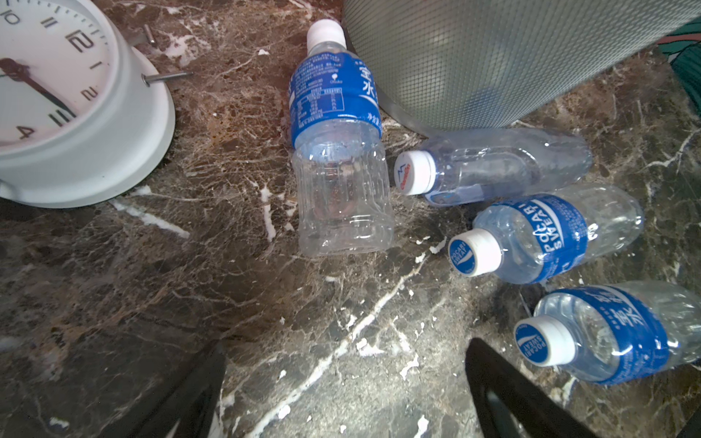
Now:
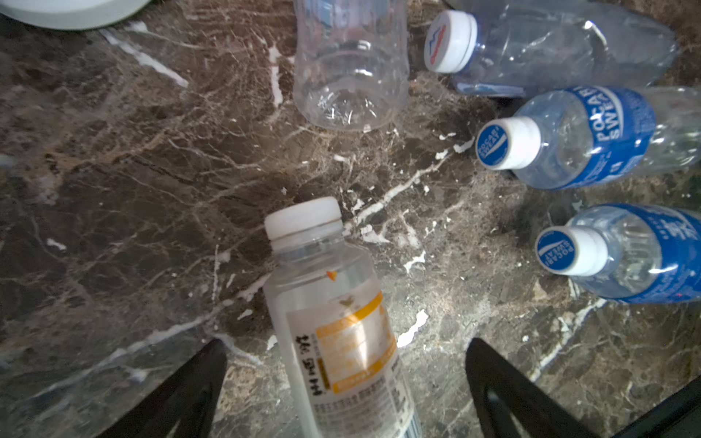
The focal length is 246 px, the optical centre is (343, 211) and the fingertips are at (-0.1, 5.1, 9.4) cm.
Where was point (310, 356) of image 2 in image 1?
out of view
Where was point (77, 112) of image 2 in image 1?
[85, 281]
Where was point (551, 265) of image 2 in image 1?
[530, 357]
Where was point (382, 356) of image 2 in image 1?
out of view
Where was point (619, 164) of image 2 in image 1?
[567, 264]
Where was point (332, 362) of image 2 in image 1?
out of view
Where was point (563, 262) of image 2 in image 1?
[540, 356]
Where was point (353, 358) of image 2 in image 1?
out of view
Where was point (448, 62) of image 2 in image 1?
[416, 187]
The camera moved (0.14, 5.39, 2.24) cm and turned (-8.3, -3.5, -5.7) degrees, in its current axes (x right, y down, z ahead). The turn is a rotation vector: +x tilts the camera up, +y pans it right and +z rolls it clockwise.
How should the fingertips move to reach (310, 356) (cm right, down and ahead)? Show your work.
In image 1: out of view, so can't triangulate
Depth ≈ 9.9 cm
Right of the camera ≈ -1.3 cm
Down from the camera ≈ 5.5 cm
From the fingertips = (right, down, depth) - fingertips = (-1.3, 5.5, 9.9) - (-0.1, 5.1, 9.4) = (-1.2, 0.4, 0.5) cm
Between the fingers? yes
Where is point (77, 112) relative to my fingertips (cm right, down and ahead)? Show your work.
In image 1: (85, 281)
Lens distortion: small, but non-square pixels can throw off triangulation
Depth ≈ 13.9 cm
Right of the camera ≈ -15.1 cm
Down from the camera ≈ -5.2 cm
From the fingertips = (right, down, depth) - fingertips = (-15.1, -5.2, 13.9) - (-0.1, 5.1, 9.4) = (-15.0, -10.3, 4.5) cm
Between the fingers? no
